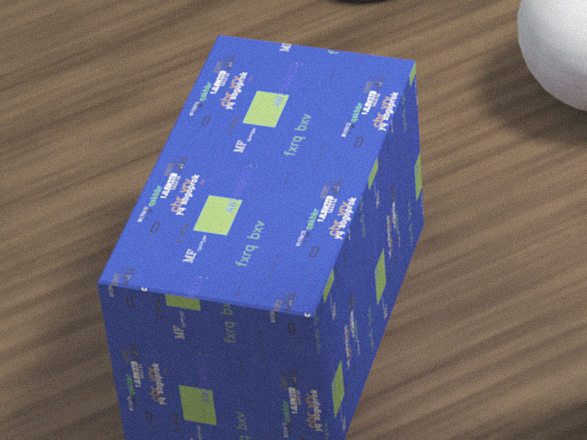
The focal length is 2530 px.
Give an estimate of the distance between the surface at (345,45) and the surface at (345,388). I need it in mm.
Roughly 203 mm.
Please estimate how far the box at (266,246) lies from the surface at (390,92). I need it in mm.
Roughly 82 mm.
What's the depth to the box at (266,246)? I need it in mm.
Roughly 798 mm.
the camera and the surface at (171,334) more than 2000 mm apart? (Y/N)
N.
